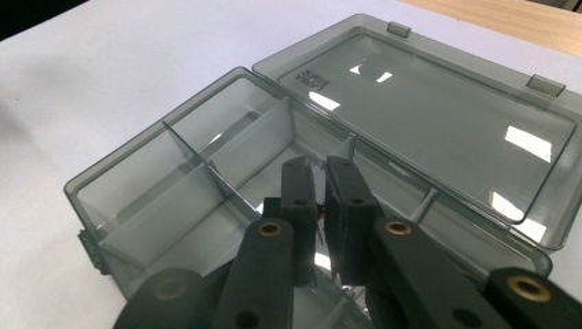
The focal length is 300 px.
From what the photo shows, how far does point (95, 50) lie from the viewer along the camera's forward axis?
0.31 m

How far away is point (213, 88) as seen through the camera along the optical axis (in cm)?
19.7

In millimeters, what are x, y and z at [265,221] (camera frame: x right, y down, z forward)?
(-6, 14, 74)

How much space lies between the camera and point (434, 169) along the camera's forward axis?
0.602 feet

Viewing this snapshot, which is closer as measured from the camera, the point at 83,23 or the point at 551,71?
the point at 551,71

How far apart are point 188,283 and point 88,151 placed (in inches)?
8.82

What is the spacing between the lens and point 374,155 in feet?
0.51

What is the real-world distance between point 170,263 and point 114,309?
0.04 metres

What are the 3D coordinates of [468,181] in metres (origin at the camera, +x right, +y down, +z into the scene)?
(0.106, 0.010, 0.177)

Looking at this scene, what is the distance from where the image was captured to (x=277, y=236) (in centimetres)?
6.8

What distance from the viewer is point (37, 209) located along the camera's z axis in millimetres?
206

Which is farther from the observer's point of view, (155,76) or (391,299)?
(155,76)

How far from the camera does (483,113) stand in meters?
0.20

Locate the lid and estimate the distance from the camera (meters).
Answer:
(438,108), 0.210 meters

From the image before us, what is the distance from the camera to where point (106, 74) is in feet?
0.94

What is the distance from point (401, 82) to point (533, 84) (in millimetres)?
88

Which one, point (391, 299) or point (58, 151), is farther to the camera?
point (58, 151)

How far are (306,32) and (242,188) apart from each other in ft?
0.57
